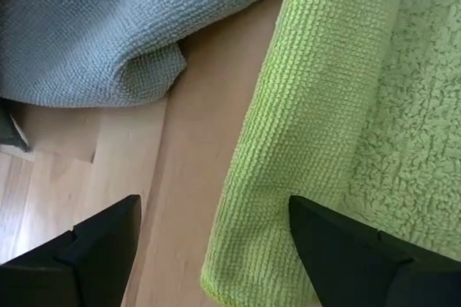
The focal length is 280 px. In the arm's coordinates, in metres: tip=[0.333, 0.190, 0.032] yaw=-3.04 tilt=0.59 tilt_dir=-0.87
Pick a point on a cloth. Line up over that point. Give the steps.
Cloth: at (352, 142)
Spot straight below the gripper: (215, 207)
Gap right in the image ≈ 0.051 m
Gap up in the image ≈ 0.024 m
Image right, in the arm's axes = (cos(yaw), sin(yaw)) = (cos(-3.04), sin(-3.04)) = (-0.995, -0.101)
Image up, in the arm's axes = (-sin(yaw), cos(yaw)) = (0.101, -0.995)
Move = gap right × image right + gap up × image up = 0.051 × (-0.995, -0.101) + 0.024 × (0.101, -0.995) = (-0.048, -0.029) m
Target = tip + move = (0.333, 0.190) + (-0.048, -0.029) = (0.285, 0.161) m
Length of the move = √((-0.048)² + (-0.029)²) = 0.056 m
Lined up before moving (within 0.02 m)? 0.056 ≥ 0.02, so no
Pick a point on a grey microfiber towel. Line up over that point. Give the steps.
Grey microfiber towel: at (54, 53)
Spot straight below the gripper: (215, 207)
Gap right in the image ≈ -0.076 m
Gap up in the image ≈ 0.072 m
Image right, in the arm's axes = (cos(yaw), sin(yaw)) = (cos(-3.04), sin(-3.04)) = (-0.995, -0.101)
Image up, in the arm's axes = (-sin(yaw), cos(yaw)) = (0.101, -0.995)
Move = gap right × image right + gap up × image up = -0.076 × (-0.995, -0.101) + 0.072 × (0.101, -0.995) = (0.083, -0.064) m
Target = tip + move = (0.333, 0.190) + (0.083, -0.064) = (0.416, 0.126) m
Length of the move = √(0.083² + (-0.064)²) = 0.105 m
Lined up before moving (within 0.02 m)? 0.105 ≥ 0.02, so no
